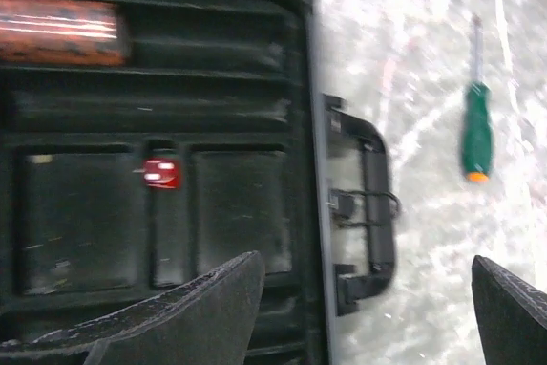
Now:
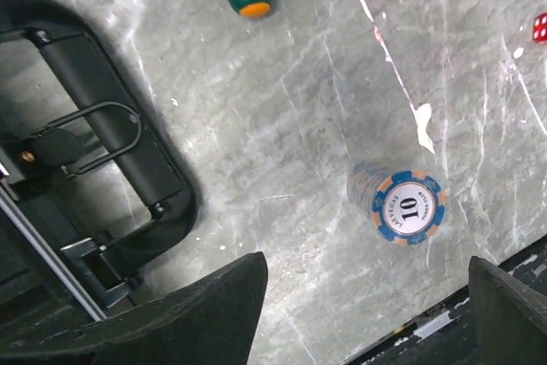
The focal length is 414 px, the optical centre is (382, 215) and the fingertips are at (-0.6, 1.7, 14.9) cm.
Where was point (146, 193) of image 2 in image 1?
[375, 255]
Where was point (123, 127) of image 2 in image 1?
[383, 210]
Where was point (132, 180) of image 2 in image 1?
[370, 243]
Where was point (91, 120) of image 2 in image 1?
[367, 199]
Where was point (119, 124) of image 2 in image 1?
[381, 207]
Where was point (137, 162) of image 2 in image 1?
[379, 233]
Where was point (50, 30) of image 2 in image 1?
[374, 145]
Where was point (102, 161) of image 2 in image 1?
[360, 225]
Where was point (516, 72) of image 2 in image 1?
out of view
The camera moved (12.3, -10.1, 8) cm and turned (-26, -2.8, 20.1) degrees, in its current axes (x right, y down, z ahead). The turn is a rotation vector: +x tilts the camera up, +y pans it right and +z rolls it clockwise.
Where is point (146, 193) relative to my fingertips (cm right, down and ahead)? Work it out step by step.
Match in image 1: (375, 255)
Lens distortion: small
With the camera's turn undone = (375, 255) rotated by (26, 2.8, -20.1) degrees = (376, 61)
Shift in x = 376 - 146 = 230 px
Pixels from centre = 376 - 382 = -6 px
Depth = (focal length * move right - pixels from centre * move ahead) / shift = (414 * 12.3 - (-6) * 8) / 230 = (5092.2 - (-48)) / 230 = 5140.2 / 230 = 22.3 cm
Right of the camera ≈ -12.9 cm
Down from the camera ≈ -1.2 cm
From the fingertips = (right, down, depth) - fingertips = (-12.9, -1.2, 22.3) - (-0.6, 1.7, 14.9) = (-12.3, -2.9, 7.4) cm
Between the fingers? no
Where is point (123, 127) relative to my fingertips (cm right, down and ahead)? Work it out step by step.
Match in image 1: (383, 210)
Lens distortion: small
With the camera's turn undone = (383, 210) rotated by (26, 2.8, -20.1) degrees = (367, 7)
Shift in x = 367 - 123 = 244 px
Pixels from centre = 367 - 382 = -15 px
Depth = (focal length * move right - pixels from centre * move ahead) / shift = (414 * 12.3 - (-15) * 8) / 244 = (5092.2 - (-120)) / 244 = 5212.2 / 244 = 21.4 cm
Right of the camera ≈ -13.6 cm
Down from the camera ≈ -4.6 cm
From the fingertips = (right, down, depth) - fingertips = (-13.6, -4.6, 21.4) - (-0.6, 1.7, 14.9) = (-13.0, -6.3, 6.5) cm
Between the fingers? no
